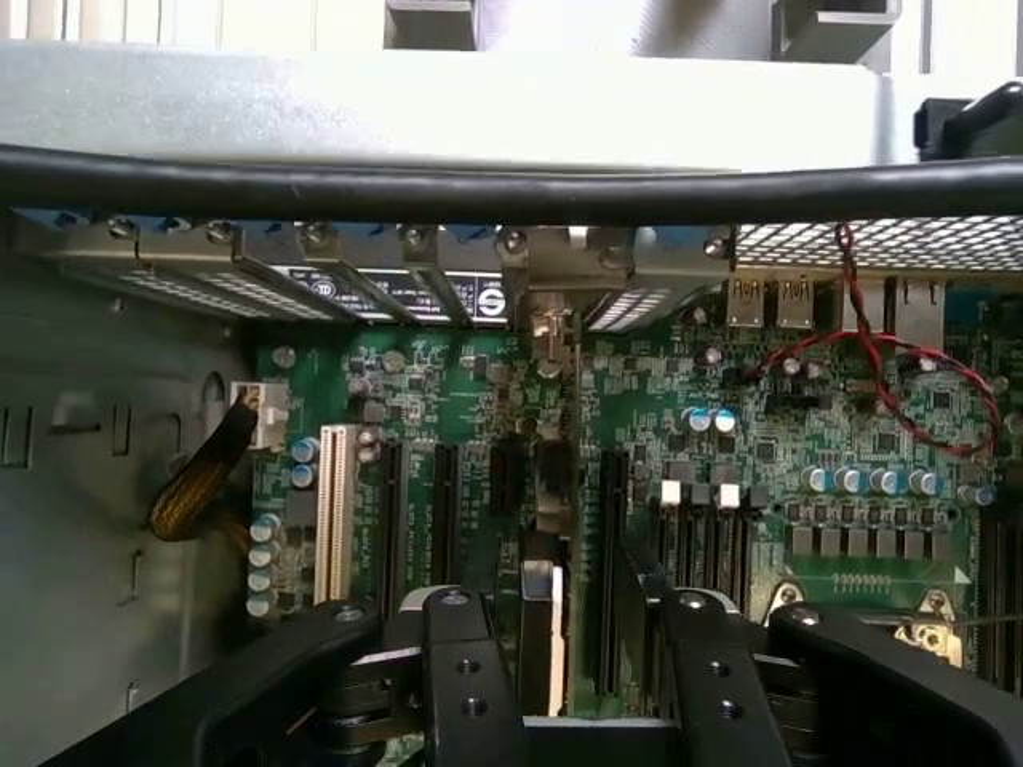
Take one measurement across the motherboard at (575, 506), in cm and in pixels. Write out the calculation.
Actual span: about 27.3 cm
Edge pixels: (253, 511), (995, 501)
Span in pixels = sqrt((995 - 253)^2 + (511 - 501)^2) = 742 px
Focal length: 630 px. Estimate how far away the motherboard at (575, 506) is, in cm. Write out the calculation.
Depth = focal length * actual span / span in pixels = 630 * 27.3 / 742 = 23.2 cm
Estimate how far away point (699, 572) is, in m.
0.232
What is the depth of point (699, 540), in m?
0.230
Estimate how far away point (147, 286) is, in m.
0.158
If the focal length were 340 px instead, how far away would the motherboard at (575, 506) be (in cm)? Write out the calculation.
Depth = focal length * actual span / span in pixels = 340 * 27.3 / 742 = 12.5 cm
